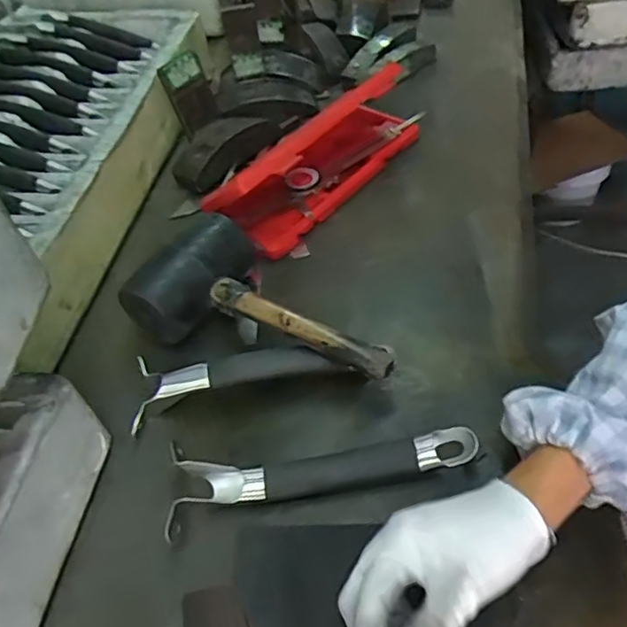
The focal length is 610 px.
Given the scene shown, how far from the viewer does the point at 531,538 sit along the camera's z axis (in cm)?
33.6

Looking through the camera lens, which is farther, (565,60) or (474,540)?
(565,60)

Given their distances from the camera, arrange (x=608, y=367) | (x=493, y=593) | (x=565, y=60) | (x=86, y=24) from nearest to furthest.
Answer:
(x=493, y=593) < (x=608, y=367) < (x=86, y=24) < (x=565, y=60)

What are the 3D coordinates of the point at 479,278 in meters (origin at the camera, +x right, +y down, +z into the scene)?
(0.155, -0.033, 0.566)

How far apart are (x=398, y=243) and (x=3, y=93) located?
0.469m

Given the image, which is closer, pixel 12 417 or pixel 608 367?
pixel 608 367

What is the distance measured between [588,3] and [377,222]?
0.796 metres

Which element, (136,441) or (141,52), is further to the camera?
(141,52)

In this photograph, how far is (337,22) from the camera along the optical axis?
0.873 metres

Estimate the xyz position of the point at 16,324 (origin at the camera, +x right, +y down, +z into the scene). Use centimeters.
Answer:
(-16.4, 0.6, 34.3)

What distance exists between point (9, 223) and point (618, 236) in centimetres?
177.4

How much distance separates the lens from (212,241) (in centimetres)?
53.5

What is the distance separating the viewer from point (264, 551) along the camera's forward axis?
0.415 metres

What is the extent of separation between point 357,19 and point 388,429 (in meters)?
0.642

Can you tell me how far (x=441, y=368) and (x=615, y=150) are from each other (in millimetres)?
1469

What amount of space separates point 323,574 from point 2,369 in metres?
0.232

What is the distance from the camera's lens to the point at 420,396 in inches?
18.90

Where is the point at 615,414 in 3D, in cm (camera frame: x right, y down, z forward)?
(17.8, 6.0, 35.3)

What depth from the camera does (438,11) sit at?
96.2 centimetres

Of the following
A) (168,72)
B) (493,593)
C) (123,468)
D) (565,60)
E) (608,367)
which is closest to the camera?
(493,593)

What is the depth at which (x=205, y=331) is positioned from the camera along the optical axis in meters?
0.542

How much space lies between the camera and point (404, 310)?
0.543 m

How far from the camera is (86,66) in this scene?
74.8cm
